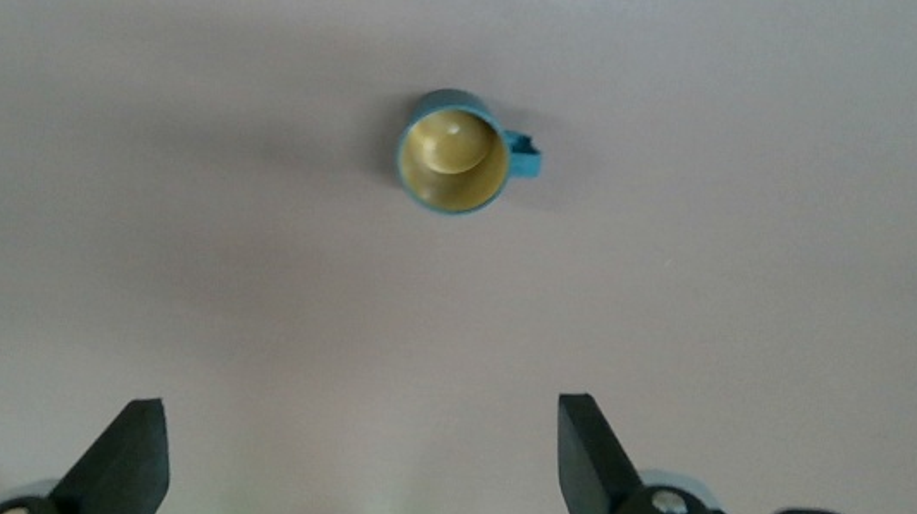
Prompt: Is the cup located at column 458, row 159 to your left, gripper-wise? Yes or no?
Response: No

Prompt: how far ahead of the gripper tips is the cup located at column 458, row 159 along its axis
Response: About 401 mm

